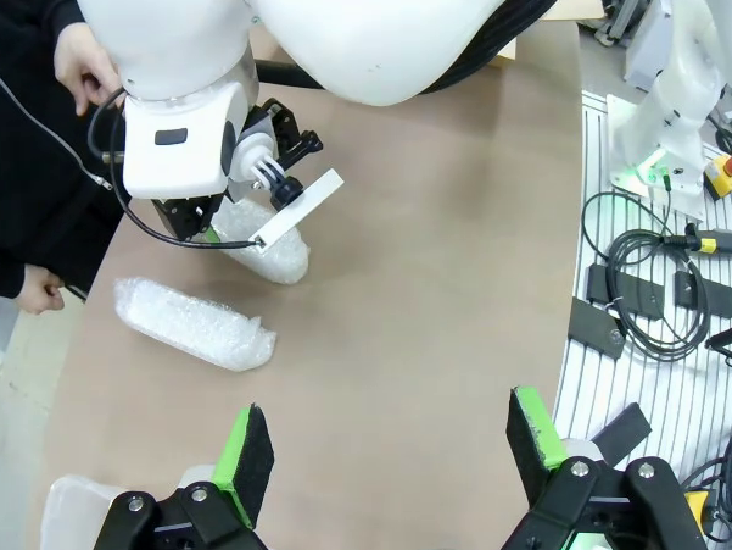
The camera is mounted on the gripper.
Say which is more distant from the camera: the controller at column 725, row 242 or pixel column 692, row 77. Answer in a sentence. Of the controller at column 725, row 242 and pixel column 692, row 77, the one with the larger depth is the controller at column 725, row 242.
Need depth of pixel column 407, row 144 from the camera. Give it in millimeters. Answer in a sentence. The range from the camera to pixel column 407, row 144 is 574 millimeters.
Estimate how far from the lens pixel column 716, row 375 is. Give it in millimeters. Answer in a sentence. The camera's distance to pixel column 716, row 375 comes out to 603 millimeters.
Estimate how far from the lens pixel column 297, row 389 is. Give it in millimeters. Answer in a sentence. Relative to the camera, pixel column 297, row 389 sits at a depth of 471 millimeters.
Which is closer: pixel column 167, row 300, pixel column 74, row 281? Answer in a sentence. Between pixel column 167, row 300 and pixel column 74, row 281, the one closer to the camera is pixel column 167, row 300.
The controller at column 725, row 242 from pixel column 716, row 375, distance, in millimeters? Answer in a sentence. Pixel column 716, row 375 lies at a distance from the controller at column 725, row 242 of about 250 millimeters.
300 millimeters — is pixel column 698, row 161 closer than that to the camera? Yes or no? no
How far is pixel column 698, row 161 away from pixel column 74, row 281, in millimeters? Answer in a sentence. distance from pixel column 698, row 161 to pixel column 74, row 281 is roughly 1187 millimeters
